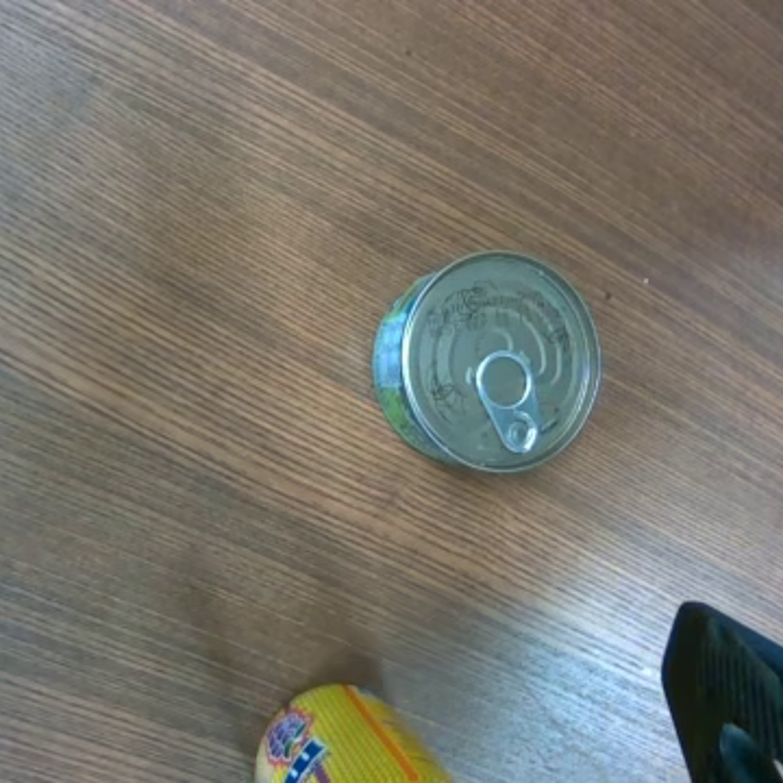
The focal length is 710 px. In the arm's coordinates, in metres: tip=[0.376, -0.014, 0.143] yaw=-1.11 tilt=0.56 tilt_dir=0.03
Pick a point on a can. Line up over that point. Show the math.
Can: pixel (483, 355)
Going straight down, the gripper lands at: (198, 508)
Error right in the picture ≈ 0.093 m
Error up in the picture ≈ 0.053 m
Picture right, in the arm's axes = (cos(yaw), sin(yaw)) = (cos(-1.11), sin(-1.11)) = (0.445, -0.896)
Picture up, in the arm's axes = (-sin(yaw), cos(yaw)) = (0.896, 0.445)
Move = error right · picture right + error up · picture up = 0.093 · (0.445, -0.896) + 0.053 · (0.896, 0.445) = (0.089, -0.060) m
Goal = tip + move = (0.376, -0.014) + (0.089, -0.060) = (0.465, -0.074) m
Length of the move = √(0.089² + (-0.060)²) = 0.107 m
Lined up to begin with (within 0.02 m)? 0.107 ≥ 0.02, so no
